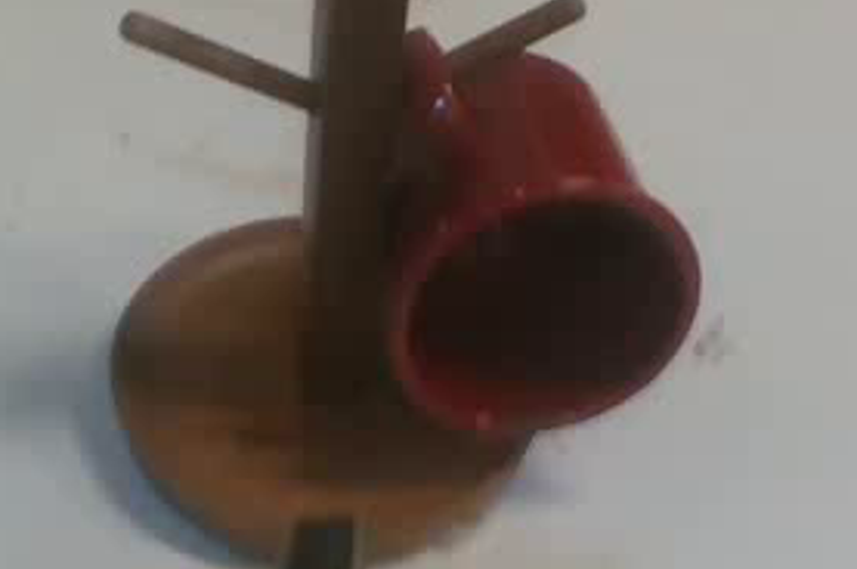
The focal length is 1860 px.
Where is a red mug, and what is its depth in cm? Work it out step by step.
Pixel: (546, 286)
Opposite edges: (535, 432), (559, 64)
Size in pixels = sqrt((559 - 535)**2 + (432 - 64)**2) = 369 px
True size ~ 12.0 cm
Depth = focal length * true size / size in pixels = 1860 * 12.0 / 369 = 60.5 cm
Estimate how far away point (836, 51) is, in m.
0.827
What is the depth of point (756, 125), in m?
0.784
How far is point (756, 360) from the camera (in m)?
0.683
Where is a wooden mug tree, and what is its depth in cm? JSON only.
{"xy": [264, 415], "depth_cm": 62.3}
